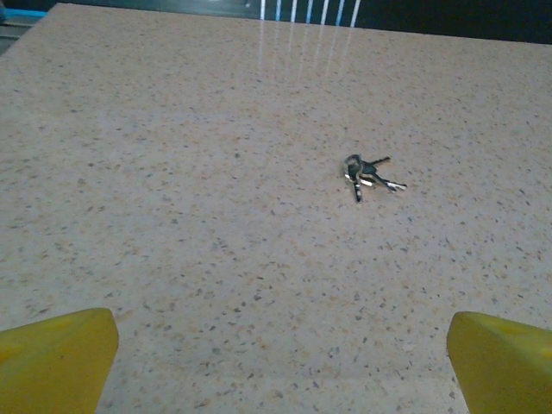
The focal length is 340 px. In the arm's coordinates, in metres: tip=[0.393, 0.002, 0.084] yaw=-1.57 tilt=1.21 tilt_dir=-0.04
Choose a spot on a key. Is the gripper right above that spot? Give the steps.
Key: at (369, 175)
Where the gripper would land: (263, 394)
Error right in the image ≈ 0.067 m
Error up in the image ≈ 0.135 m
Image right, in the arm's axes = (cos(yaw), sin(yaw)) = (cos(-1.57), sin(-1.57)) = (0.001, -1.000)
Image up, in the arm's axes = (-sin(yaw), cos(yaw)) = (1.000, 0.001)
Move = error right * image right + error up * image up = 0.067 * (0.001, -1.000) + 0.135 * (1.000, 0.001) = (0.135, -0.067) m
New position = tip + move = (0.393, 0.002) + (0.135, -0.067) = (0.528, -0.065) m
Distance to move = sqrt(0.135^2 + (-0.067)^2) = 0.151 m
Lined up (within 0.02 m)? 0.151 >= 0.02, so no
